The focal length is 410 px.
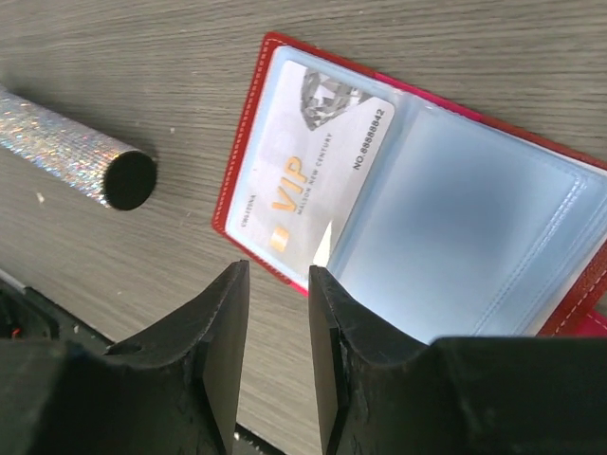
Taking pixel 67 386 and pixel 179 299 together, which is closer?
pixel 67 386

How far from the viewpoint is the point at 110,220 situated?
29.1cm

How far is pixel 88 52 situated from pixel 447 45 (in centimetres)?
23.7

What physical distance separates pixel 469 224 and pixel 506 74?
0.167 feet

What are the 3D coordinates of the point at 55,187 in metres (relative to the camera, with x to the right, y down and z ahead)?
(-0.208, -0.034, 0.331)

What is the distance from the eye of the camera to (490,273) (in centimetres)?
14.5

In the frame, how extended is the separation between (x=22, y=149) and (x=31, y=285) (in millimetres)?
194

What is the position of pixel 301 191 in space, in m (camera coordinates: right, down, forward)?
(-0.001, -0.016, 0.184)

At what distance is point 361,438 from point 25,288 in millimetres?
457

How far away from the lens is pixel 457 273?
0.151m

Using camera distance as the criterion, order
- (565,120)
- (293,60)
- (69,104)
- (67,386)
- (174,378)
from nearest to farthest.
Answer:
(67,386)
(174,378)
(565,120)
(293,60)
(69,104)

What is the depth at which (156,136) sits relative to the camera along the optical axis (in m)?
0.244

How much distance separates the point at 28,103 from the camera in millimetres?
279

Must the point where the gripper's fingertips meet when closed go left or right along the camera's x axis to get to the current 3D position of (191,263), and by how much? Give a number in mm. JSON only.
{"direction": "left", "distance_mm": 58}

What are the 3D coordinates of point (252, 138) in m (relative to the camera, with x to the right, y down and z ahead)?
(-0.024, -0.042, 0.194)

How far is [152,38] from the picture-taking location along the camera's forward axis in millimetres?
231

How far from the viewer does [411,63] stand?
0.505 ft

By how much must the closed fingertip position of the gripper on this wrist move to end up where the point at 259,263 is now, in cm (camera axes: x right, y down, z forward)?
(-1.3, 0.1, 6.4)

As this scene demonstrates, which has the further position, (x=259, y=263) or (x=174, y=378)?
(x=259, y=263)

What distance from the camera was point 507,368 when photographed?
3.3 cm

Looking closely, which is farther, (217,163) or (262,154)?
(217,163)

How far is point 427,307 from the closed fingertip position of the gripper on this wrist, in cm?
6.1

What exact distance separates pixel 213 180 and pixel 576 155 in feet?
0.535

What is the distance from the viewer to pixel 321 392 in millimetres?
105

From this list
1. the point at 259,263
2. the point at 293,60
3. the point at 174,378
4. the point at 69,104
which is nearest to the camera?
the point at 174,378

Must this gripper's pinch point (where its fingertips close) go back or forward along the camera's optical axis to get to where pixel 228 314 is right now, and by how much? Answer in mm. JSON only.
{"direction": "back", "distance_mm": 46}

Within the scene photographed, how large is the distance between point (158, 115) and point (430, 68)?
0.159m
